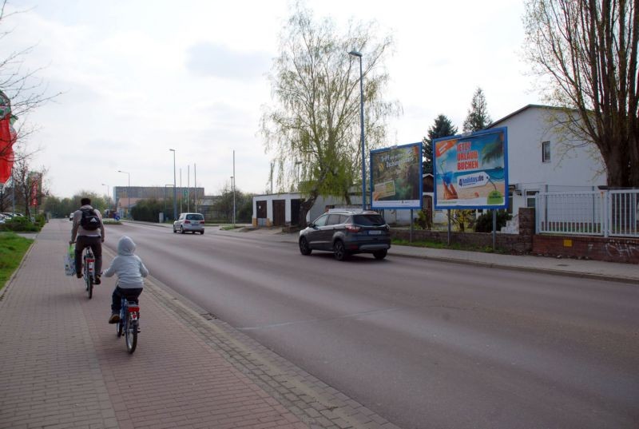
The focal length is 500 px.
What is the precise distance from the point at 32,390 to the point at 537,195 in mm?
15543

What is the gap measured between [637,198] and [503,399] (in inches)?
480

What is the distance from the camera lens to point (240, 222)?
66312 mm

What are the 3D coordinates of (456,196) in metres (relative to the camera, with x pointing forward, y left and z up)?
(19.17, -5.27, 0.68)

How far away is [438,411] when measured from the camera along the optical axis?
4137mm

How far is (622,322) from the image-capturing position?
7.21 metres

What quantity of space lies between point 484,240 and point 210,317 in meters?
12.8

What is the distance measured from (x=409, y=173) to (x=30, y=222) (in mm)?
31371

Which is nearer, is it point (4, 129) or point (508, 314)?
point (508, 314)

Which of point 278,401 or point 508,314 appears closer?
point 278,401

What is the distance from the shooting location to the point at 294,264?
15.7 meters

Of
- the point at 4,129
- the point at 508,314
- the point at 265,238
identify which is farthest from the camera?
the point at 265,238

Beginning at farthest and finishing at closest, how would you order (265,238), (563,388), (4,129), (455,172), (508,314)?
(265,238) > (455,172) > (4,129) > (508,314) > (563,388)

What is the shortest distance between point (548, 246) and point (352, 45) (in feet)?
69.0

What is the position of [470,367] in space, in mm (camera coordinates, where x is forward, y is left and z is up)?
(5277, -1604, -1617)

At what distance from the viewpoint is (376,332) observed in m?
6.81

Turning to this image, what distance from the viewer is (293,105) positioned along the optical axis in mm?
32750

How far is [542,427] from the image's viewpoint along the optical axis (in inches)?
149

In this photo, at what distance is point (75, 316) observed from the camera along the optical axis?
7500 mm

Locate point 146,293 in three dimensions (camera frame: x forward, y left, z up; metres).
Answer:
(9.80, 3.40, -1.56)

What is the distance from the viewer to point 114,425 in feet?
12.1

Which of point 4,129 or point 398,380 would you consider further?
point 4,129

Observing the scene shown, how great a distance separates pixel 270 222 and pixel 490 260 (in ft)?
103
